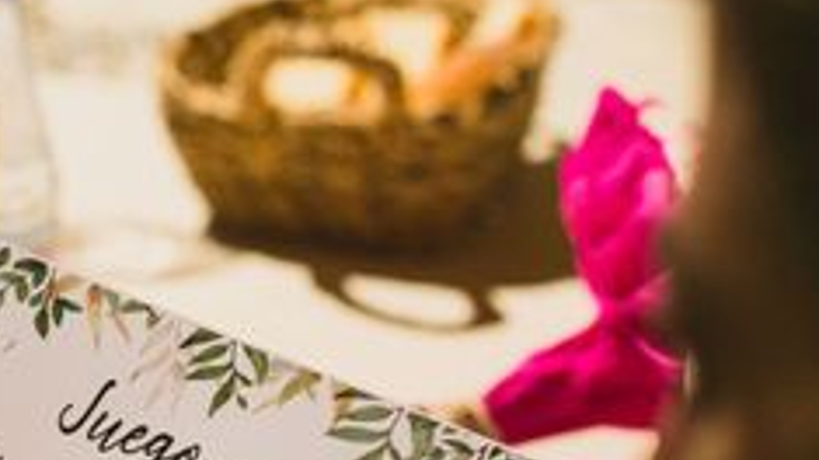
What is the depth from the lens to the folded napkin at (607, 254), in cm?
118.1
